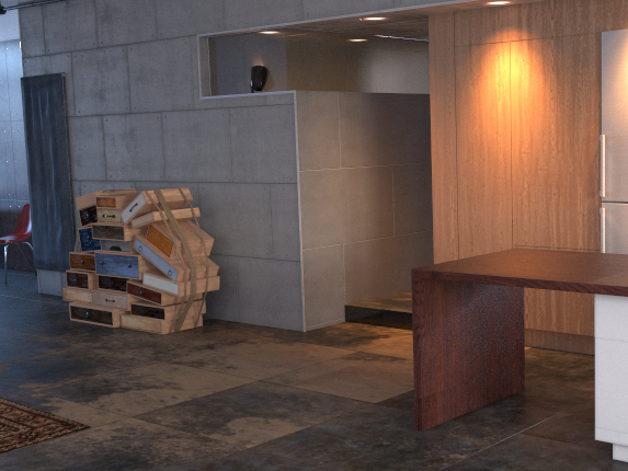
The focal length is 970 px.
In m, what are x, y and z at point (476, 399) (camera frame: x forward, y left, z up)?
(6.04, -1.02, -1.03)

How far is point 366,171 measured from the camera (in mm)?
9271

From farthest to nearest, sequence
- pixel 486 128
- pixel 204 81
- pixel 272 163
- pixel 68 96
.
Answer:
pixel 68 96
pixel 204 81
pixel 272 163
pixel 486 128

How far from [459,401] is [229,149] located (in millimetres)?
4119

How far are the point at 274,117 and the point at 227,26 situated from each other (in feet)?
3.35

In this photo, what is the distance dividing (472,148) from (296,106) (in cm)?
164

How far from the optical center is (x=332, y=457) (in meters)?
5.27

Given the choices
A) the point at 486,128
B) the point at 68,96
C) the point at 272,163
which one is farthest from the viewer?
the point at 68,96

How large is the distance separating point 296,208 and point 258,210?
50cm

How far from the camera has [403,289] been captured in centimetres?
976

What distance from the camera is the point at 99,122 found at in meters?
10.6

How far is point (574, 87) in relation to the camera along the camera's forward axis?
718cm

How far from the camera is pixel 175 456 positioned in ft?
17.9

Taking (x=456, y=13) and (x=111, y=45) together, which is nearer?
(x=456, y=13)

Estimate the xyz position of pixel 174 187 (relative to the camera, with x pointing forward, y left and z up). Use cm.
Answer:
(922, 129, 44)

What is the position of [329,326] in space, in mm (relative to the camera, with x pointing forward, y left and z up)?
(8920, -144, -841)

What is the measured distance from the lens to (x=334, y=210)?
897 centimetres

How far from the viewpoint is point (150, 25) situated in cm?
983

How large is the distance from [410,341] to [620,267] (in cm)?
307

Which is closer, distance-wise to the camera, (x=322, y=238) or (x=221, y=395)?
(x=221, y=395)

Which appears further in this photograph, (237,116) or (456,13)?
(237,116)

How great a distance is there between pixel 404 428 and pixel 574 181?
263 centimetres

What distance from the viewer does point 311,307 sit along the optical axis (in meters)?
8.80
